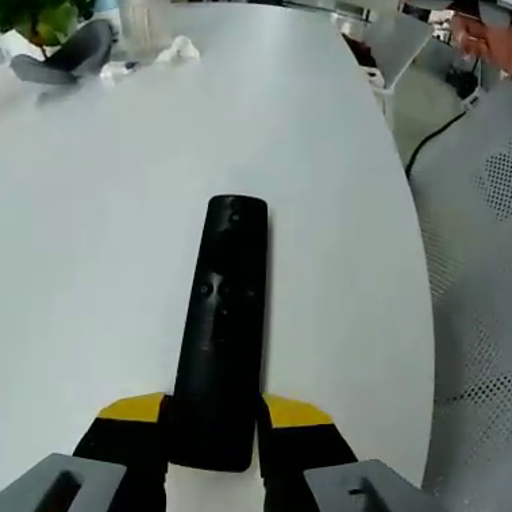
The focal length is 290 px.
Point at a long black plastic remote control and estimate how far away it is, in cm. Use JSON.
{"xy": [216, 395], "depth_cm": 10.1}
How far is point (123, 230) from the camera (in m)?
0.179
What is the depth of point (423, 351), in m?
0.129
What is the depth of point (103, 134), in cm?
24.6
